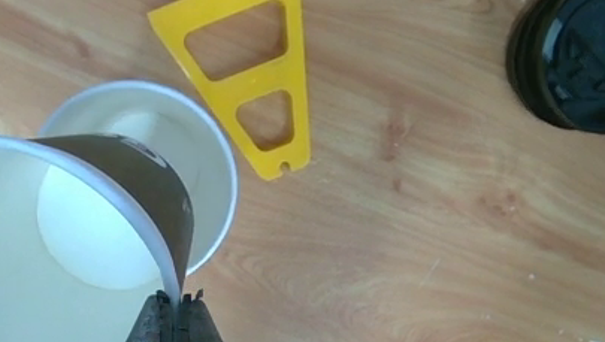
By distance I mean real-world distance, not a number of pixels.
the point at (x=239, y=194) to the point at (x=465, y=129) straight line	6.1 inches.
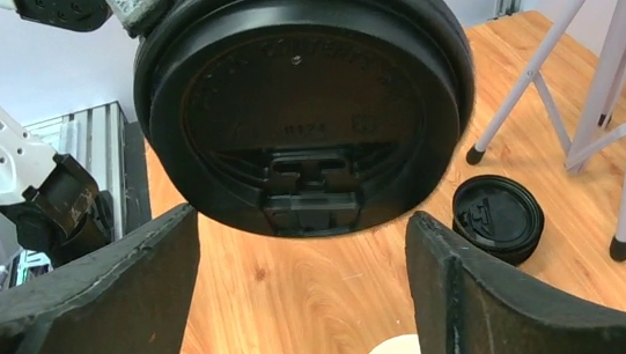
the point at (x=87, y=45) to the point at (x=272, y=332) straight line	20.7 inches.
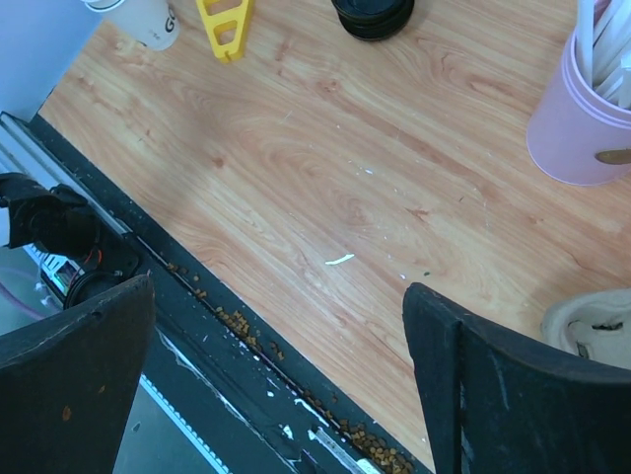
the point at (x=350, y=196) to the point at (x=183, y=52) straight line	13.3 inches.
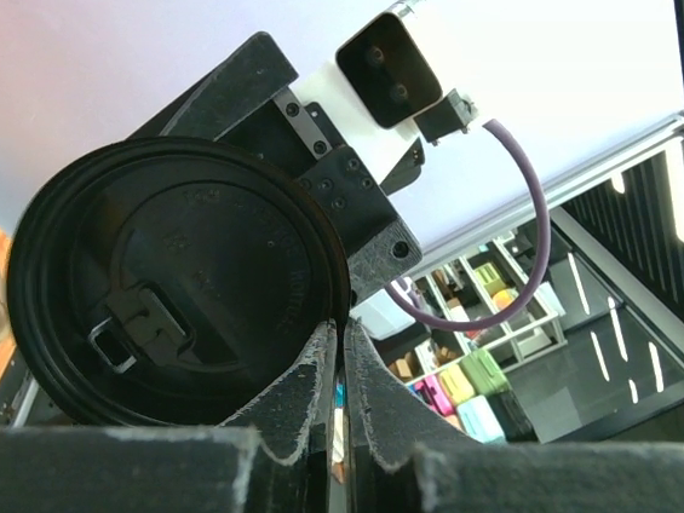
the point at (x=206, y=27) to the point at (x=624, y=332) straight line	174.7 inches.
